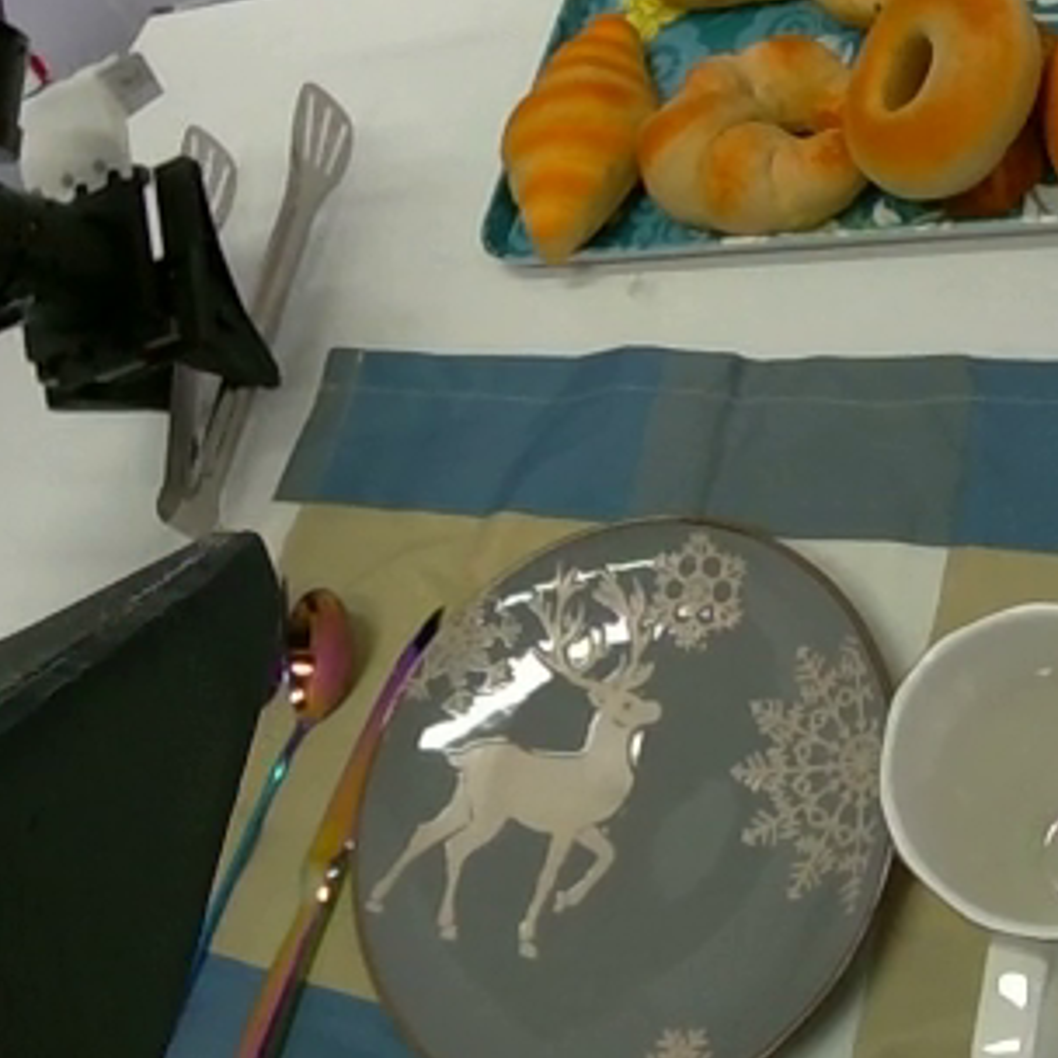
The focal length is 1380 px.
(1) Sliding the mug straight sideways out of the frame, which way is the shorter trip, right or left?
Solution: Right
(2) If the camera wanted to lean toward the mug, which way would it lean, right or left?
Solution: Right
